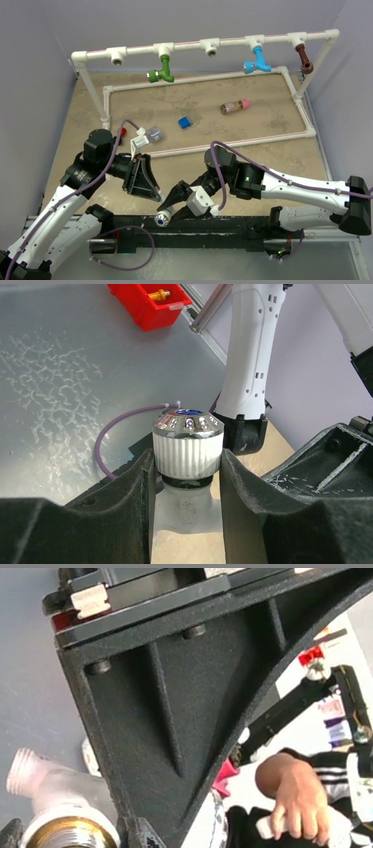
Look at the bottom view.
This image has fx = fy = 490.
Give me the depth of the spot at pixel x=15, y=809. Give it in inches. roughly 20.2 inches
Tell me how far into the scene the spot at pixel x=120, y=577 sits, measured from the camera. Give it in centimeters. roughly 13.6 centimeters
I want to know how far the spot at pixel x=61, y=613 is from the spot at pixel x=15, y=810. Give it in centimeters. roughly 42.0 centimeters
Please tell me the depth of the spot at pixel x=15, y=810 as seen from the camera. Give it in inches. roughly 20.1 inches
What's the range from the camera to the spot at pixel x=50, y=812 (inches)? roughly 4.9 inches
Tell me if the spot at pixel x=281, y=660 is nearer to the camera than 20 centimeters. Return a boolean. true
